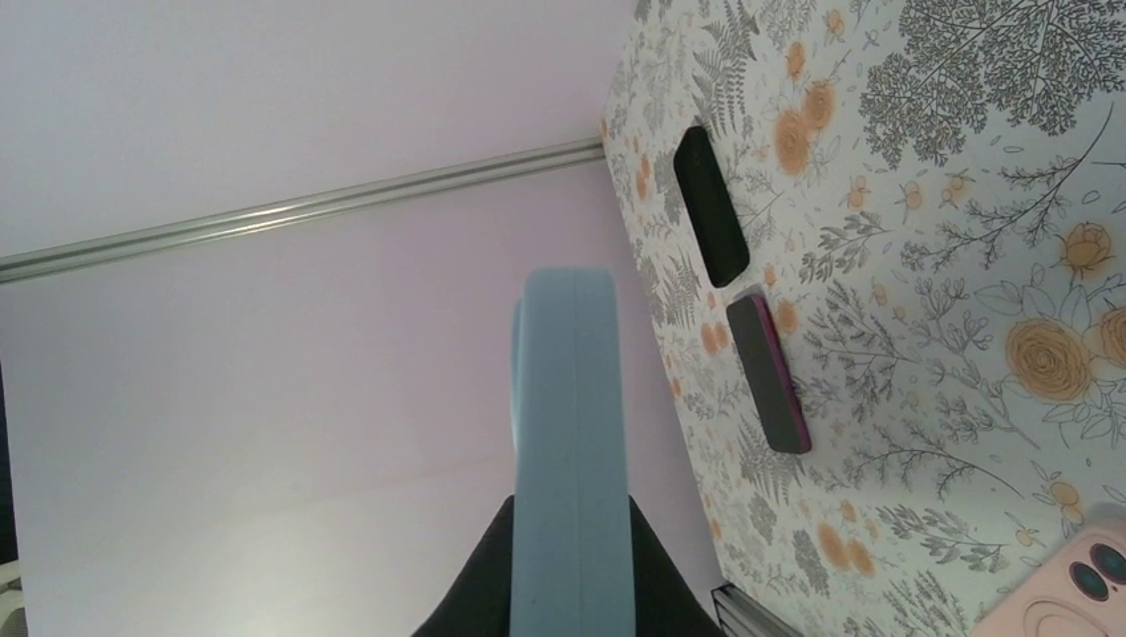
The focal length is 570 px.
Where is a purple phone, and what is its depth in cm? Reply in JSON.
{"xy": [748, 312], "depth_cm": 52.3}
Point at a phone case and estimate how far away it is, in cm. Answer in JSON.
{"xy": [1045, 609], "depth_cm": 27.9}
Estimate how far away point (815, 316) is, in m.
0.435
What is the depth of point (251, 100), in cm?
62.4
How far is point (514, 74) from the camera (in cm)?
70.8
